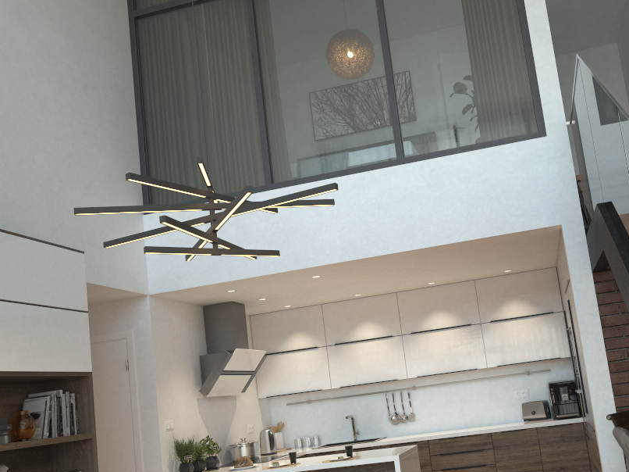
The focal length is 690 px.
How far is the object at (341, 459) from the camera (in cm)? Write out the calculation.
Endpoints: (322, 461), (359, 457)
Actual size ≈ 29.7 cm
Size in the image = √((359 − 322)² + (461 − 457)²) = 37 px
Depth = focal length × actual size / size in the image = 690 × 29.7 / 37 = 553.9 cm
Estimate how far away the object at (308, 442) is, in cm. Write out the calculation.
Endpoints: (294, 445), (319, 442)
Actual size ≈ 28.8 cm
Size in the image = √((319 − 294)² + (445 − 442)²) = 25 px
Depth = focal length × actual size / size in the image = 690 × 28.8 / 25 = 794.9 cm
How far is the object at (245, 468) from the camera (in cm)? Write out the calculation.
Endpoints: (229, 471), (261, 466)
Actual size ≈ 28.1 cm
Size in the image = √((261 − 229)² + (471 − 466)²) = 32 px
Depth = focal length × actual size / size in the image = 690 × 28.1 / 32 = 605.9 cm
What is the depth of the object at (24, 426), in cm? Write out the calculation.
Endpoints: (23, 410), (23, 440)
Actual size ≈ 17.1 cm
Size in the image = 440 − 410 = 30 px
Depth = focal length × actual size / size in the image = 690 × 17.1 / 30 = 393.3 cm
